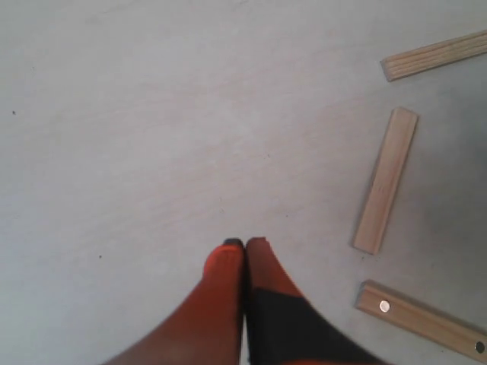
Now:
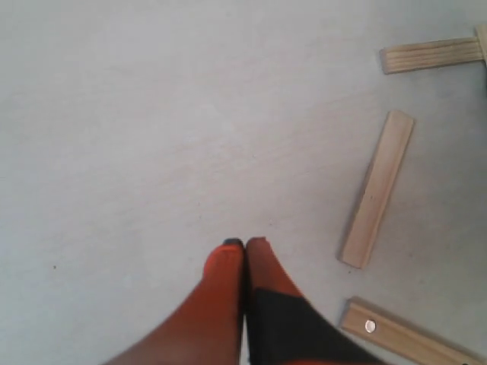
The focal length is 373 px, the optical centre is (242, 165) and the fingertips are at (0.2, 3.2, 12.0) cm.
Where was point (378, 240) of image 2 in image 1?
[388, 227]
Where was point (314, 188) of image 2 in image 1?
[326, 181]
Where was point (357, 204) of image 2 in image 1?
[367, 195]
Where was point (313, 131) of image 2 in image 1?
[323, 131]
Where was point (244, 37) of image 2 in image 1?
[256, 51]
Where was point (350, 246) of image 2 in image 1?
[362, 234]
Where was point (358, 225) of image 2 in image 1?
[369, 214]
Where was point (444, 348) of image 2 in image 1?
[459, 327]
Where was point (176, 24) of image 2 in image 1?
[196, 43]
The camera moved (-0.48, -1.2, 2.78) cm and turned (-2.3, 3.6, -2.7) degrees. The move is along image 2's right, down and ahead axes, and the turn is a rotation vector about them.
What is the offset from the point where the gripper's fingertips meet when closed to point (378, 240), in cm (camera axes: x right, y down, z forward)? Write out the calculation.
In image 1: (388, 227)
Lens distortion: small
With the camera's turn undone = (388, 227) rotated by (2.3, -3.6, 2.7) degrees = (358, 217)
Parallax in y = 217 - 240 = -23 px
Pixels from centre = 217 - 165 = 52 px
Depth = (focal length * move down - pixels from centre * move ahead) / parallax = (373 * (-1.2) - 52 * 2.78) / (-23) = (-447.6 - 144.56) / (-23) = -592.16 / (-23) = 25.7 cm
Right of the camera = (x - centre x) * depth / focal length = (378 - 242) * 25.7 / 373 = 9.4 cm
Down from the camera = (y - centre y) * depth / focal length = (240 - 165) * 25.7 / 373 = 5.2 cm
From the fingertips = (right, down, depth) - fingertips = (9.4, 5.2, 25.7) - (0.2, 3.2, 12.0) = (9.2, 2.0, 13.7) cm
Between the fingers? no
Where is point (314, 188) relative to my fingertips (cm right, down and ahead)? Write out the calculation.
In image 1: (326, 181)
Lens distortion: small
With the camera's turn undone = (326, 181) rotated by (2.3, -3.6, 2.7) degrees = (301, 169)
Parallax in y = 169 - 188 = -19 px
Pixels from centre = 169 - 165 = 4 px
Depth = (focal length * move down - pixels from centre * move ahead) / parallax = (373 * (-1.2) - 4 * 2.78) / (-19) = (-447.6 - 11.12) / (-19) = -458.72 / (-19) = 24.1 cm
Right of the camera = (x - centre x) * depth / focal length = (314 - 242) * 24.1 / 373 = 4.7 cm
Down from the camera = (y - centre y) * depth / focal length = (188 - 165) * 24.1 / 373 = 1.5 cm
From the fingertips = (right, down, depth) - fingertips = (4.7, 1.5, 24.1) - (0.2, 3.2, 12.0) = (4.5, -1.7, 12.1) cm
Between the fingers? no
